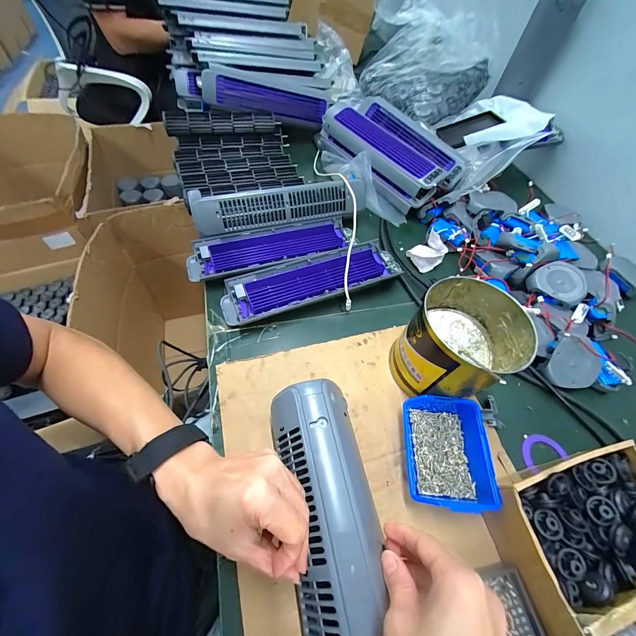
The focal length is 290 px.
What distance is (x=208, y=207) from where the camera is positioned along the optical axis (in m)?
0.45

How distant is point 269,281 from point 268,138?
0.37 meters

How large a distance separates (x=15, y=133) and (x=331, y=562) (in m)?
1.38

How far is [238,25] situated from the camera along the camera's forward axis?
0.54 metres

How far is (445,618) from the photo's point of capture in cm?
16.4

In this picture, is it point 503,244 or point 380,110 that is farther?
point 380,110

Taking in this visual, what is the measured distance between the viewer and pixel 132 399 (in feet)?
0.88

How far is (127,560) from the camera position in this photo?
0.30 meters

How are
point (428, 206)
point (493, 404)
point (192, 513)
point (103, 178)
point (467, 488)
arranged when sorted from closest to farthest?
point (192, 513), point (467, 488), point (493, 404), point (428, 206), point (103, 178)

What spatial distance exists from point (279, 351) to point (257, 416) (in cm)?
9.0

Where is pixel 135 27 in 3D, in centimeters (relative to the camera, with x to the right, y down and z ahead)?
(-48.3, -76.8, 76.1)

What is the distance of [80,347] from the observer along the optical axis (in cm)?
28.0

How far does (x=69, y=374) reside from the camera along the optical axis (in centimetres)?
25.9

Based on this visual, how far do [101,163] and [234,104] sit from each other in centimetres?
73.4

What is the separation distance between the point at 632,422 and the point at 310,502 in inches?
18.54

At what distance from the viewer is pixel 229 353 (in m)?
0.39

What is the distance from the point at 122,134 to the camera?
98.7 centimetres

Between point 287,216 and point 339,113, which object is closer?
point 287,216

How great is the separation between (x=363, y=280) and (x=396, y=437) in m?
0.24

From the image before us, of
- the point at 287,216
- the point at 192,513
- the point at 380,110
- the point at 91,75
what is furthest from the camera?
the point at 91,75

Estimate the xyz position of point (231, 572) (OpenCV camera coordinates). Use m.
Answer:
(-0.082, 0.240, 0.272)

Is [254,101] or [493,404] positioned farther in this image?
[254,101]

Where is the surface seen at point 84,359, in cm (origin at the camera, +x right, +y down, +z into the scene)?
(-22.1, 3.9, 27.2)
